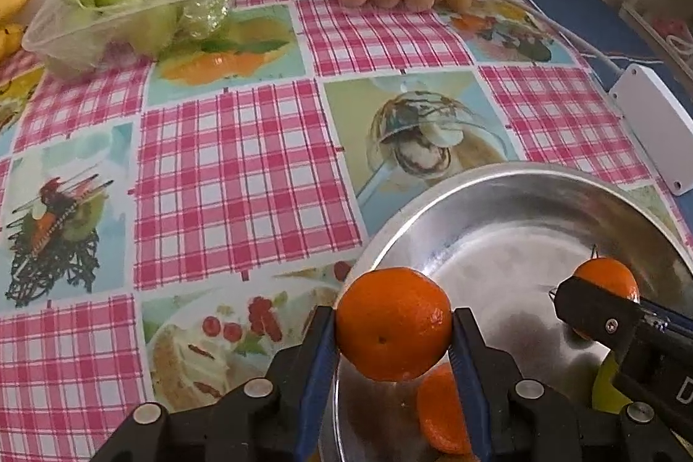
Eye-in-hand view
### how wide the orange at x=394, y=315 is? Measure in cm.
3.4cm

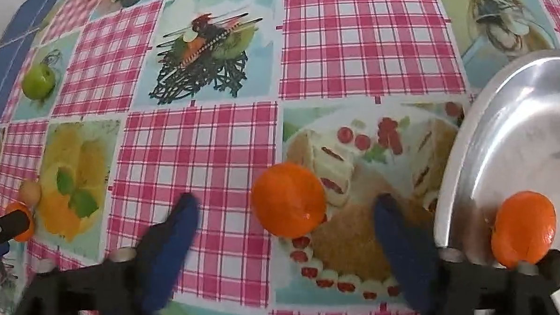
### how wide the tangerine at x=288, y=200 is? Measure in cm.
3.5cm

